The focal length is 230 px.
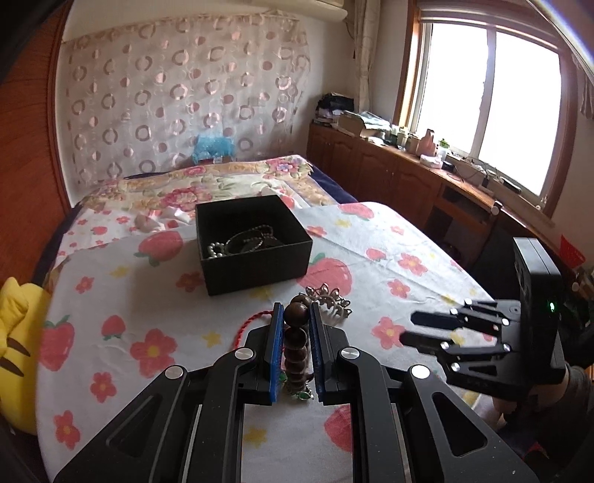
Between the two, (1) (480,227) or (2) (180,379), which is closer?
(2) (180,379)

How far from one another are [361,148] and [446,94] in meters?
0.95

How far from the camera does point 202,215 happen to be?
0.30 m

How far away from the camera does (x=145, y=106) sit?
1265 millimetres

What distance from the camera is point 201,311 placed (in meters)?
0.23

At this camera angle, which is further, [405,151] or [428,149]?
[405,151]

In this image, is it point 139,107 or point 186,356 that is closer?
point 186,356

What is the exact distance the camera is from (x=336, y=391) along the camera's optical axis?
0.209ft

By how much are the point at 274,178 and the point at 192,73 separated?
1.27 meters

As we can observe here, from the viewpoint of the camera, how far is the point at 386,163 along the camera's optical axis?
4.677 ft

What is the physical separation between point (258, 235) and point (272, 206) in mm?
51

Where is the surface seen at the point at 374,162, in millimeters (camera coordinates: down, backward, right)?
(-660, -1520, 571)

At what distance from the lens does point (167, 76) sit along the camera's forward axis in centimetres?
120.1

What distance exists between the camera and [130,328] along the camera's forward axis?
193 millimetres

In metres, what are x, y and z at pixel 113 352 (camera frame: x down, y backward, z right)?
(0.104, -0.165, -0.192)

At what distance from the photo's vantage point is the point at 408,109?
155.5 cm

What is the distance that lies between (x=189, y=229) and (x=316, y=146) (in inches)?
81.12

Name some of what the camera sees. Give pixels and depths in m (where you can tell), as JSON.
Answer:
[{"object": "brown wooden bead bracelet", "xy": [296, 346]}, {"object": "wooden cabinet", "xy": [390, 175], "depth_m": 1.426}, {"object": "yellow plush toy", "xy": [17, 353]}, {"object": "open black box", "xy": [256, 253], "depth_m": 0.236}]
